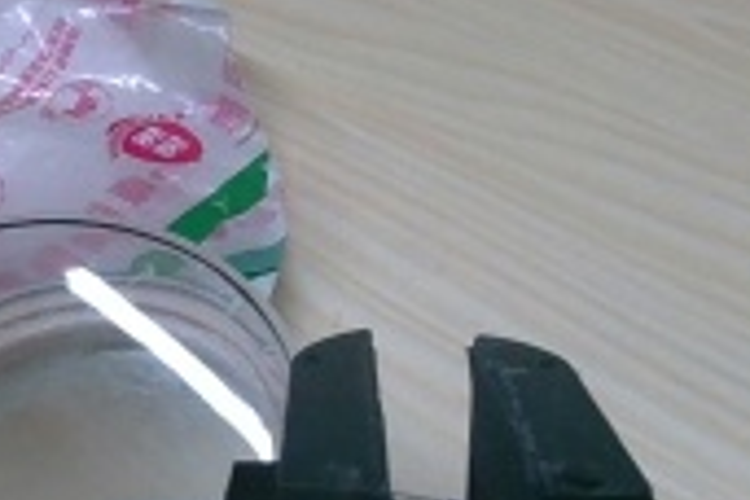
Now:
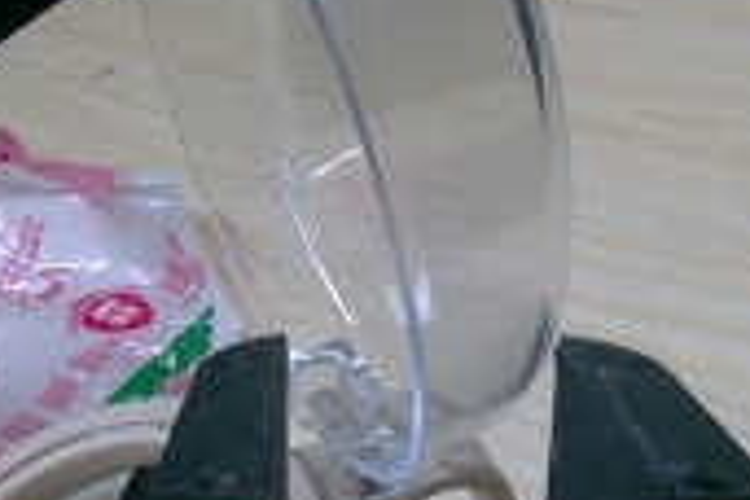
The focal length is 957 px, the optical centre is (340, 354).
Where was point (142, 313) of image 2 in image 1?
[190, 147]
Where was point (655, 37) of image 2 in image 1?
out of view
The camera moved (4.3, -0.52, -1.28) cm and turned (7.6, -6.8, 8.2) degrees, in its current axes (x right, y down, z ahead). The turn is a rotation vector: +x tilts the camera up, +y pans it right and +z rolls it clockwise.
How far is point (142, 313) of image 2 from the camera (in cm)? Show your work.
Match in image 1: (190, 147)
Lens distortion: small
With the camera's turn undone = (190, 147) rotated by (-7.6, 6.8, -8.2) degrees = (288, 293)
Disparity in x = 288 − 142 = 146 px
Pixels from centre = 288 − 340 = -52 px
Depth = (focal length × move right − pixels from centre × move ahead) ÷ disparity = (957 × 4.3 − (-52) × (-1.28)) ÷ 146 = (4115.1 − 66.56) ÷ 146 = 4048.54 ÷ 146 = 27.7 cm
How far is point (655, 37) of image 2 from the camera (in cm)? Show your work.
Match in image 1: out of view, so can't triangulate
Depth ≈ 36.1 cm
